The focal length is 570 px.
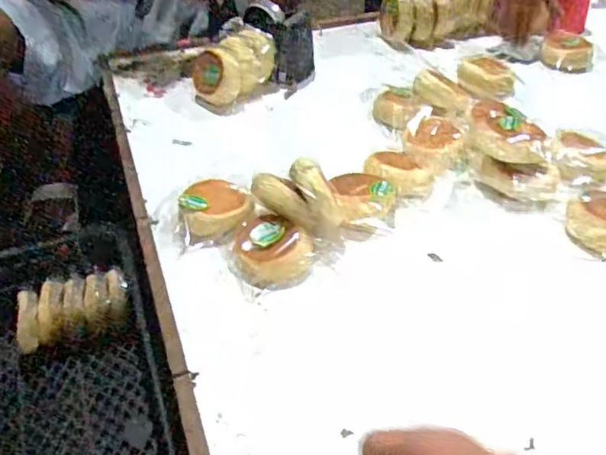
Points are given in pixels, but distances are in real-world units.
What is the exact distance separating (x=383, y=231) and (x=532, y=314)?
0.650ft

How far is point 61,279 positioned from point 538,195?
0.73 m

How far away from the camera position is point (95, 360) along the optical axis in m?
0.90

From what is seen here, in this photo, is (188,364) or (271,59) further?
(271,59)

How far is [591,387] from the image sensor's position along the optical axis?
0.57m

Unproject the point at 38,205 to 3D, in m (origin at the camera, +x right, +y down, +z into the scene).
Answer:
(-0.465, -0.038, 1.010)

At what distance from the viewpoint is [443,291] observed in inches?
25.74

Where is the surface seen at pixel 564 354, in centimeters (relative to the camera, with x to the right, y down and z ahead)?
(27.3, 13.3, 60.1)

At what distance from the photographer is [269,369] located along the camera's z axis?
58.4cm

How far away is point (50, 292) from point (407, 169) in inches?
22.82

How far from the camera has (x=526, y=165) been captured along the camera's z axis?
0.74 m

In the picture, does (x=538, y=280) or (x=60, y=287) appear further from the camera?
(x=60, y=287)

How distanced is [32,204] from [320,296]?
0.62 metres

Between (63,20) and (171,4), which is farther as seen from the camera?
(171,4)

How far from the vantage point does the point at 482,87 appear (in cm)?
93.7

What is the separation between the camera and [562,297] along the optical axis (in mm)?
644

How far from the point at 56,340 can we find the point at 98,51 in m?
0.54

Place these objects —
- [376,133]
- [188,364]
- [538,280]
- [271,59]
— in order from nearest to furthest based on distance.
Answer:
[188,364]
[538,280]
[376,133]
[271,59]

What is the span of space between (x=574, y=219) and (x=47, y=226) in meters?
0.86

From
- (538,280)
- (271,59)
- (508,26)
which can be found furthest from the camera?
(508,26)

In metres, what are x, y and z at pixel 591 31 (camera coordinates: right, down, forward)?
(0.589, -0.400, 1.175)

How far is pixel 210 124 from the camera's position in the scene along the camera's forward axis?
2.972 ft

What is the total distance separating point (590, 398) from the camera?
565mm
